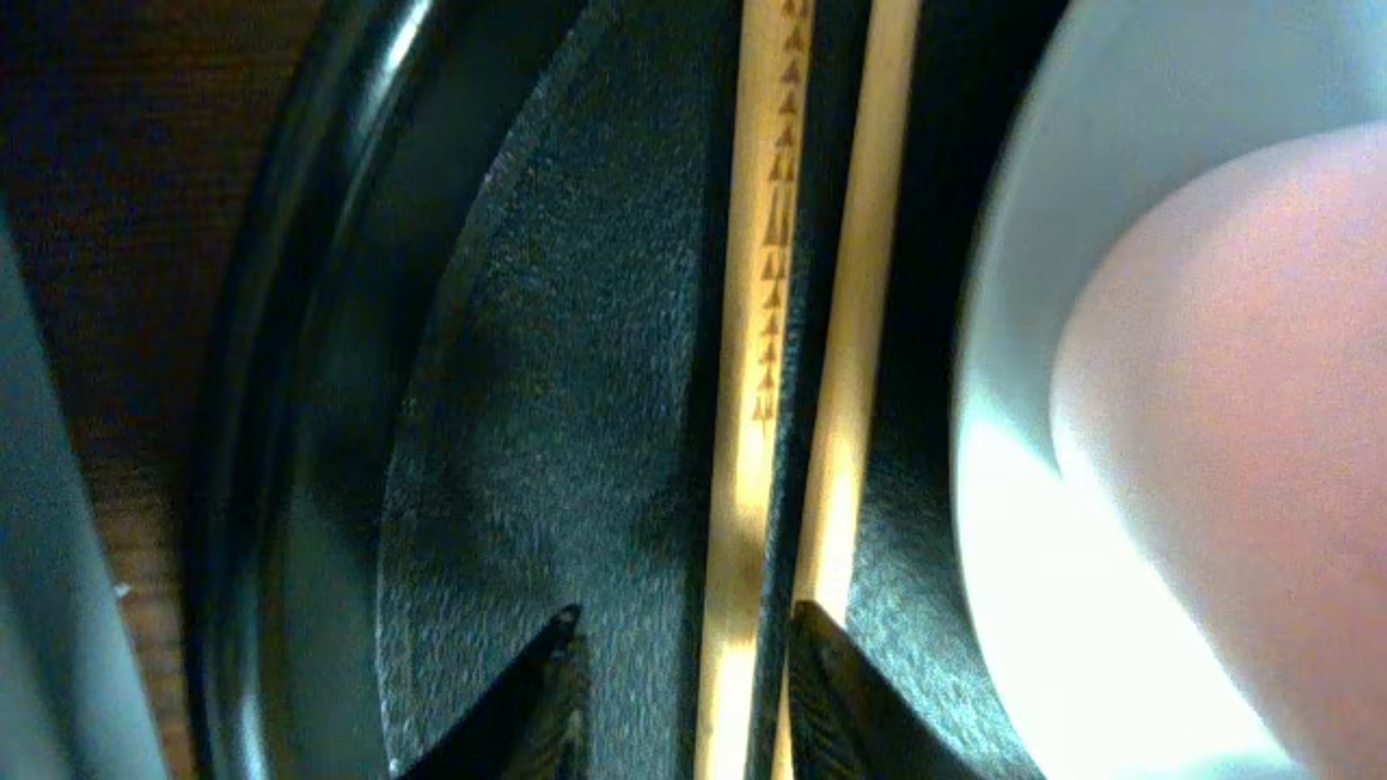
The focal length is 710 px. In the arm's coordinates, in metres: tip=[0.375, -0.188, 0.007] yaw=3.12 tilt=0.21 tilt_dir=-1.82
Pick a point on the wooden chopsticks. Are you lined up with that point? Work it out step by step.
Wooden chopsticks: pixel (746, 326)
Going straight down, the gripper lands at: (684, 585)
Gap right in the image ≈ 0.008 m
Gap up in the image ≈ 0.041 m
Image right, in the arm's axes = (cos(yaw), sin(yaw)) = (cos(3.12), sin(3.12)) = (-1.000, 0.022)
Image up, in the arm's axes = (-sin(yaw), cos(yaw)) = (-0.022, -1.000)
Move = gap right × image right + gap up × image up = 0.008 × (-1.000, 0.022) + 0.041 × (-0.022, -1.000) = (-0.009, -0.041) m
New position = tip + move = (0.375, -0.188) + (-0.009, -0.041) = (0.366, -0.229) m
Length of the move = √((-0.009)² + (-0.041)²) = 0.042 m
Lined up (within 0.02 m)? 0.042 ≥ 0.02, so no
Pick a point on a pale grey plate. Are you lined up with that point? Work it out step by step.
Pale grey plate: pixel (1019, 540)
Going straight down, the gripper lands at: (684, 585)
Gap right in the image ≈ 0.046 m
Gap up in the image ≈ 0.013 m
Image right, in the arm's axes = (cos(yaw), sin(yaw)) = (cos(3.12), sin(3.12)) = (-1.000, 0.022)
Image up, in the arm's axes = (-sin(yaw), cos(yaw)) = (-0.022, -1.000)
Move = gap right × image right + gap up × image up = 0.046 × (-1.000, 0.022) + 0.013 × (-0.022, -1.000) = (-0.046, -0.012) m
New position = tip + move = (0.375, -0.188) + (-0.046, -0.012) = (0.329, -0.200) m
Length of the move = √((-0.046)² + (-0.012)²) = 0.048 m
Lined up (within 0.02 m)? 0.048 ≥ 0.02, so no
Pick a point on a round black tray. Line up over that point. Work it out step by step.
Round black tray: pixel (326, 326)
Going straight down, the gripper lands at: (684, 585)
Gap right in the image ≈ -0.043 m
Gap up in the image ≈ 0.043 m
Image right, in the arm's axes = (cos(yaw), sin(yaw)) = (cos(3.12), sin(3.12)) = (-1.000, 0.022)
Image up, in the arm's axes = (-sin(yaw), cos(yaw)) = (-0.022, -1.000)
Move = gap right × image right + gap up × image up = -0.043 × (-1.000, 0.022) + 0.043 × (-0.022, -1.000) = (0.042, -0.044) m
New position = tip + move = (0.375, -0.188) + (0.042, -0.044) = (0.417, -0.232) m
Length of the move = √(0.042² + (-0.044)²) = 0.061 m
Already lined up (within 0.02 m)? 0.061 ≥ 0.02, so no
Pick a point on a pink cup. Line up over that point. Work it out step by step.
Pink cup: pixel (1236, 434)
Going straight down, the gripper lands at: (684, 585)
Gap right in the image ≈ 0.049 m
Gap up in the image ≈ 0.037 m
Image right, in the arm's axes = (cos(yaw), sin(yaw)) = (cos(3.12), sin(3.12)) = (-1.000, 0.022)
Image up, in the arm's axes = (-sin(yaw), cos(yaw)) = (-0.022, -1.000)
Move = gap right × image right + gap up × image up = 0.049 × (-1.000, 0.022) + 0.037 × (-0.022, -1.000) = (-0.050, -0.036) m
New position = tip + move = (0.375, -0.188) + (-0.050, -0.036) = (0.325, -0.224) m
Length of the move = √((-0.050)² + (-0.036)²) = 0.062 m
Already lined up (within 0.02 m)? 0.062 ≥ 0.02, so no
